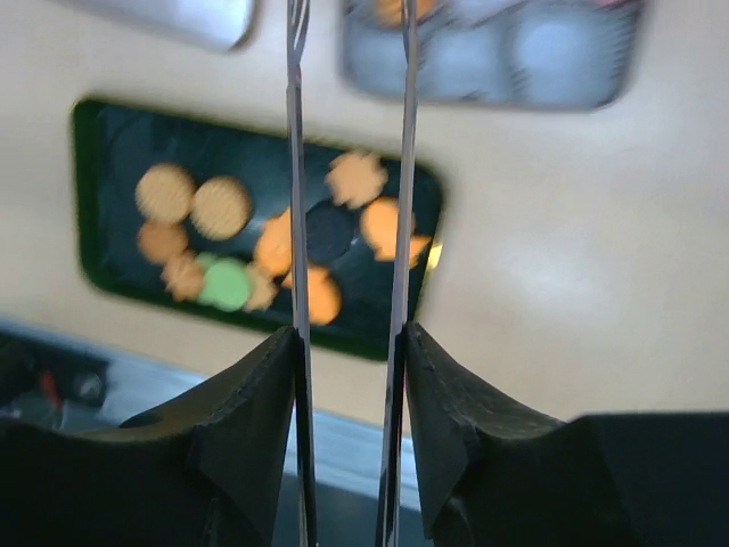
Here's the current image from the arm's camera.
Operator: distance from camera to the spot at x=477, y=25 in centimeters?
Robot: It's about 29.5 cm away.
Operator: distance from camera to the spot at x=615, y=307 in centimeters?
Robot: It's about 37.3 cm away.
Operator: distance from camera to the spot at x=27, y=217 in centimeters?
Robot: It's about 42.5 cm away.
